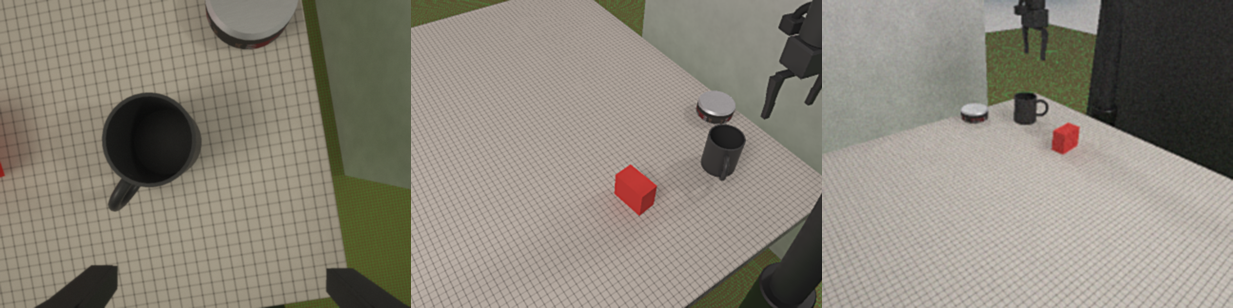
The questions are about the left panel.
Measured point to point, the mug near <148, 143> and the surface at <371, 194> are 104.2 centimetres apart.
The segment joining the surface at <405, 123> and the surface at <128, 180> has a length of 71.3 centimetres.
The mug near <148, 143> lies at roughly 29.8 centimetres from the camera.
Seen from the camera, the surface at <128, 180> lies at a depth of 22.2 centimetres.
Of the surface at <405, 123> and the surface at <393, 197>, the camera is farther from the surface at <393, 197>.
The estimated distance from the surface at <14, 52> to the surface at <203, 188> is 24.2 centimetres.
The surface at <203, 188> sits 30.0 centimetres from the camera.
